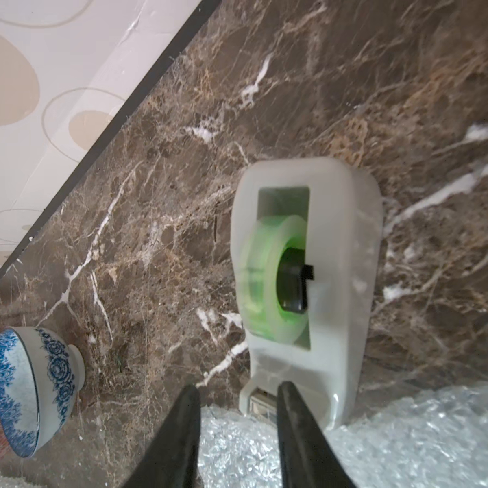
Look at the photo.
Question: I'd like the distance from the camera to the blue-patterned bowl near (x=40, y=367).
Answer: 9.6 in

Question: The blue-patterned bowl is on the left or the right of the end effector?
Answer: left

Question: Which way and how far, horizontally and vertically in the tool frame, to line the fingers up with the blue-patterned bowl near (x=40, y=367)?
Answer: left 7.0 in / down 4.5 in

